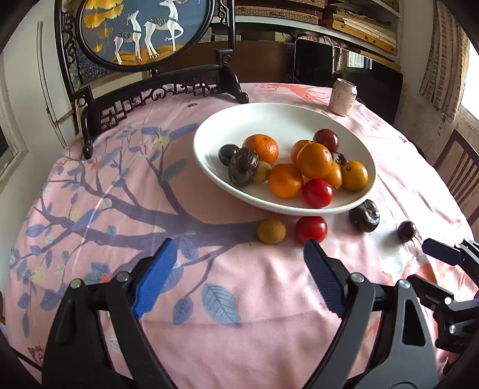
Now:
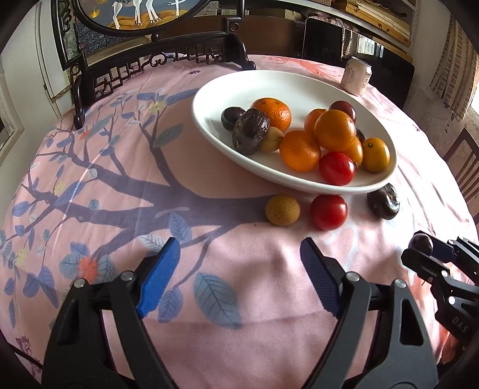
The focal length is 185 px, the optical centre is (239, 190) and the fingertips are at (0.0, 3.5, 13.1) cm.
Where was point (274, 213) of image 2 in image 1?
[264, 234]
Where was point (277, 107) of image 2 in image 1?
[265, 143]
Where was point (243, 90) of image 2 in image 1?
[237, 124]
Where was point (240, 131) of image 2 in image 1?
[234, 168]
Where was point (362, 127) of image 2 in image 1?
[344, 151]
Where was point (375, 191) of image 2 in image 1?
[354, 208]
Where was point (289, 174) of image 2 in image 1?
[275, 202]
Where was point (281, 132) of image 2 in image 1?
[269, 165]
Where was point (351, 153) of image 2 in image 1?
[330, 178]
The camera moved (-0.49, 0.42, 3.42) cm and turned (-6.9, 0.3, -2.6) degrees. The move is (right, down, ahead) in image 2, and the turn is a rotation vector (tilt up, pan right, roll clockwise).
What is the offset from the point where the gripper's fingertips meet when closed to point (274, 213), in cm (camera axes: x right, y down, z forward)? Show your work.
Same point in image 1: (264, 234)
Lens distortion: small
Corrected for the turn = (264, 234) rotated by (6.9, -0.3, 2.6) degrees = (261, 212)
Parallax in x = 261 − 274 = -13 px
Pixels from centre = 261 − 239 = 22 px
Depth = (focal length × move right − pixels from centre × move ahead) / parallax = (185 × (-0.49) − 22 × 3.42) / (-13) = (-90.65 − 75.24) / (-13) = -165.89 / (-13) = 12.8 cm
Right of the camera = (x − centre x) × depth / focal length = (274 − 239) × 12.8 / 185 = 2.4 cm
Down from the camera = (y − centre y) × depth / focal length = (213 − 190) × 12.8 / 185 = 1.6 cm
Offset = (right, down, depth) − fingertips = (2.4, 1.6, 12.8) − (0.0, 3.5, 13.1) = (2.4, -1.9, -0.3) cm
Between the fingers? no
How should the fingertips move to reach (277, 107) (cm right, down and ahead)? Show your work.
Same point in image 1: (265, 143)
Lens distortion: too large to triangulate
Estimated depth ≈ 16.8 cm
Right of the camera ≈ 3.8 cm
Down from the camera ≈ -8.2 cm
Offset = (right, down, depth) − fingertips = (3.8, -8.2, 16.8) − (0.0, 3.5, 13.1) = (3.8, -11.7, 3.7) cm
Between the fingers? no
